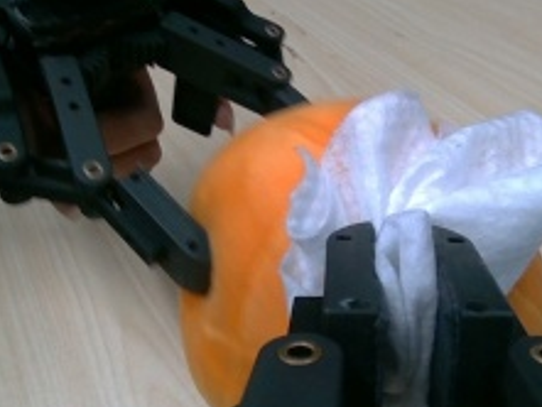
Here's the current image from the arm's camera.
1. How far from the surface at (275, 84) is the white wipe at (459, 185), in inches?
4.2
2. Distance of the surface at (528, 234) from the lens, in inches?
3.7
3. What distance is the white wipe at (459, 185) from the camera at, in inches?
4.0
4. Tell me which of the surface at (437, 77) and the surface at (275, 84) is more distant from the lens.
surface at (437, 77)
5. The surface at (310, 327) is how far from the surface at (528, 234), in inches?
1.8
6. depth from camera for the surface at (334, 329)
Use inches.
2.8
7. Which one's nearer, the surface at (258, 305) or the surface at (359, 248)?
surface at (359, 248)
